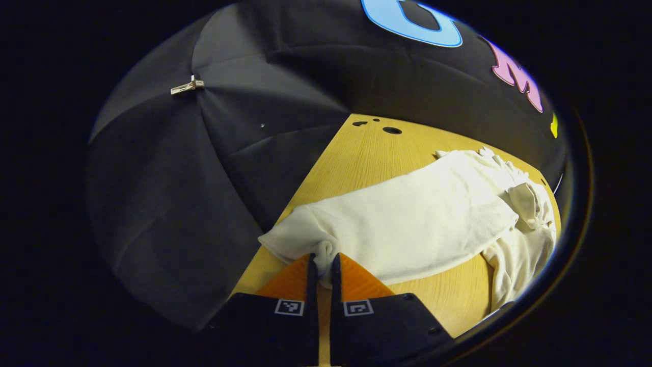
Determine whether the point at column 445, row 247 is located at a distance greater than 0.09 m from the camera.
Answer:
yes
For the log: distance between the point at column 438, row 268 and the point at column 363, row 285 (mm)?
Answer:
approx. 118 mm
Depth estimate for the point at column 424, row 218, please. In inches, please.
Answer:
approx. 7.1 in
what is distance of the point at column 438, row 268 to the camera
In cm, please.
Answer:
approx. 13.1 cm
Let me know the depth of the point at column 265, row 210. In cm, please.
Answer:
approx. 51.8 cm
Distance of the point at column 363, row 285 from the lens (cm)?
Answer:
approx. 8.7 cm
